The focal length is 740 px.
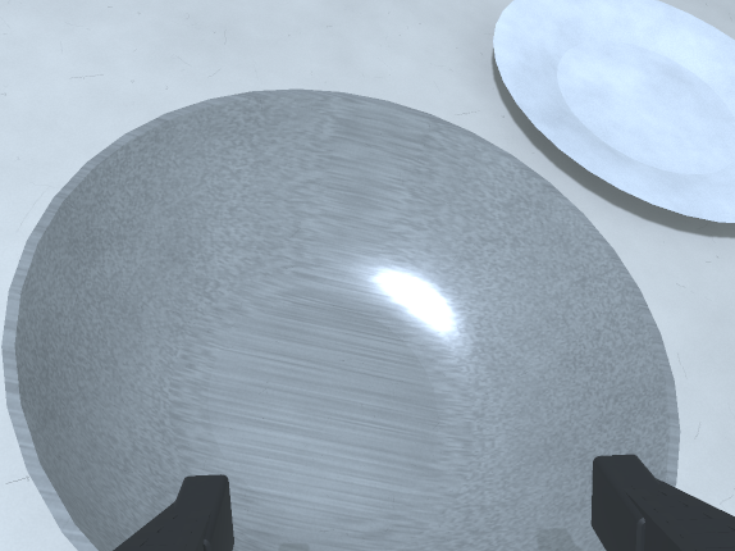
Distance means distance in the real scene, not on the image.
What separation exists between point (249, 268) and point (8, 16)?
18.0 centimetres

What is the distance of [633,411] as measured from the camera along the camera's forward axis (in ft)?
0.753

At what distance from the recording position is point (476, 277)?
280 millimetres

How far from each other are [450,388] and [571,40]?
253 millimetres

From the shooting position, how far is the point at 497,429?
25.6cm

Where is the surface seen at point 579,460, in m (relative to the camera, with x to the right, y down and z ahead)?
(0.066, 0.057, 0.233)

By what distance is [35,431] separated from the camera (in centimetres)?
17.2

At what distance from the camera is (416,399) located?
264mm

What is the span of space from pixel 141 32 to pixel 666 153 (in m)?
0.271

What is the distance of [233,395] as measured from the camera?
247mm

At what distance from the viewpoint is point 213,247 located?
0.263m

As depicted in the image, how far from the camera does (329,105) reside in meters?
0.266

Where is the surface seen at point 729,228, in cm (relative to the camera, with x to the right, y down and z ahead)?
(17.8, -2.3, 37.1)

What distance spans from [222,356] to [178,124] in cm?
8.0
